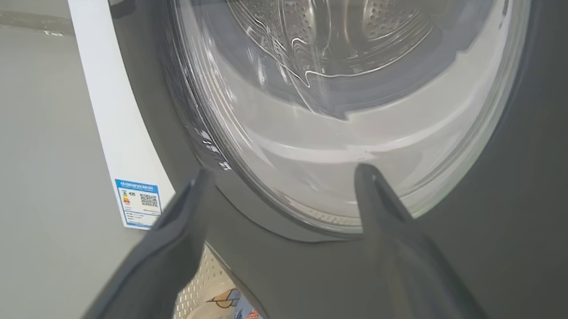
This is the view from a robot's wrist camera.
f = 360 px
the depth at the blue label @ (140, 203), in centimetres? Answer: 56.0
Depth to the point at (71, 79), please. Use centimetres. Answer: 95.4
Would you say the point at (50, 130) or the point at (33, 281) is farther from the camera? Answer: point at (50, 130)
Compute the depth of the point at (19, 111) in camera coordinates. Use centimetres. Answer: 82.2
Say which is more distant from the camera: the point at (28, 85) or the point at (41, 39). Answer: point at (41, 39)
